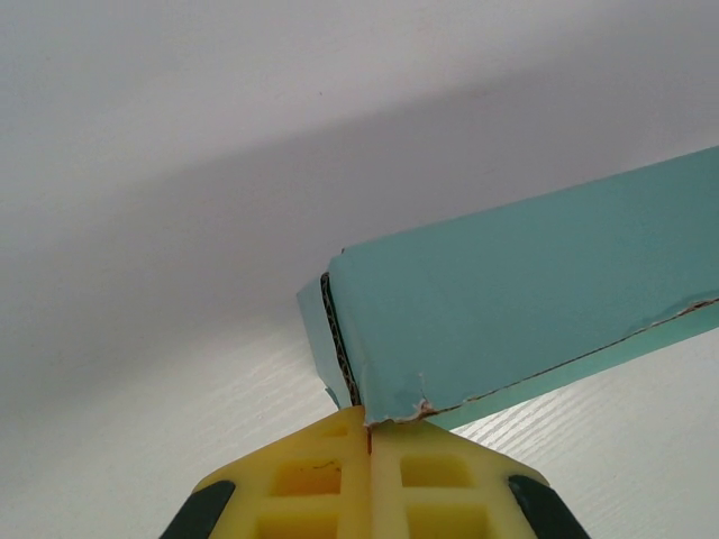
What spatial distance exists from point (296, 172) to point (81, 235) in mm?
91

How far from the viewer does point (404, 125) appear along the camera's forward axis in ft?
0.69

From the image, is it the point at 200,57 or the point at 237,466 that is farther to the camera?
the point at 200,57

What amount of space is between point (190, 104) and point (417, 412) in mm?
167

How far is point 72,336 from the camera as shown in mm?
171

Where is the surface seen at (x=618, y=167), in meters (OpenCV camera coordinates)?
(0.143, -0.055, 0.237)

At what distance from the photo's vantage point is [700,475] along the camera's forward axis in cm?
23.1

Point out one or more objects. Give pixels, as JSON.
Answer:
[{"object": "box", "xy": [528, 303]}]

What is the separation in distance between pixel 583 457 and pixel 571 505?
24mm

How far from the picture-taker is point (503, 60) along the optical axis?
227mm

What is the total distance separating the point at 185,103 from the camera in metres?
0.19

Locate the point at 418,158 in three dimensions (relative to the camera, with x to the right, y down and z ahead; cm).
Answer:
(3.0, -5.3, 21.1)

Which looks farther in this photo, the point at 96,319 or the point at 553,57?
the point at 553,57

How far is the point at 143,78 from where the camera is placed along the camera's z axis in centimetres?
18.6

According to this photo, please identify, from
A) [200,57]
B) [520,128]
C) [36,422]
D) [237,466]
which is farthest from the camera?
[520,128]

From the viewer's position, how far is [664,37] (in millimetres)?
252

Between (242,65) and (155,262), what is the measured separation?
9.5 centimetres

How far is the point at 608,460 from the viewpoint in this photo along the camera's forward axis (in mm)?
219
